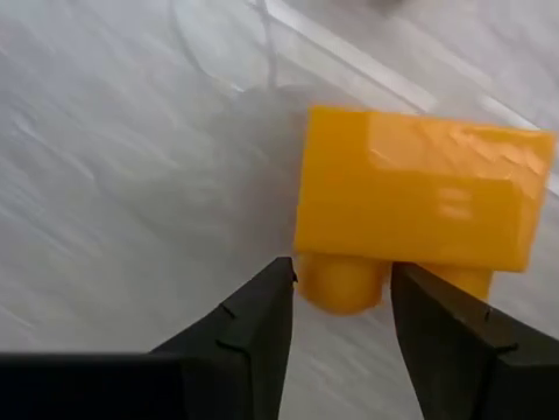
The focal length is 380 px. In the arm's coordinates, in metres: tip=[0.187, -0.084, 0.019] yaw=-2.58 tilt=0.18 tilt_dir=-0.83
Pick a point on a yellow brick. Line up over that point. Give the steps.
Yellow brick: pixel (418, 197)
Where the gripper would land: (343, 274)
Gap right in the picture ≈ 0.017 m
Gap up in the picture ≈ 0.023 m
Picture right, in the arm's axes = (cos(yaw), sin(yaw)) = (cos(-2.58), sin(-2.58)) = (-0.846, -0.533)
Picture up, in the arm's axes = (-sin(yaw), cos(yaw)) = (0.533, -0.846)
Move = gap right × picture right + gap up × picture up = 0.017 × (-0.846, -0.533) + 0.023 × (0.533, -0.846) = (-0.002, -0.029) m
Target = tip + move = (0.187, -0.084) + (-0.002, -0.029) = (0.185, -0.113) m
Distance to move = √((-0.002)² + (-0.029)²) = 0.029 m
Lined up to begin with (within 0.02 m)? 0.029 ≥ 0.02, so no
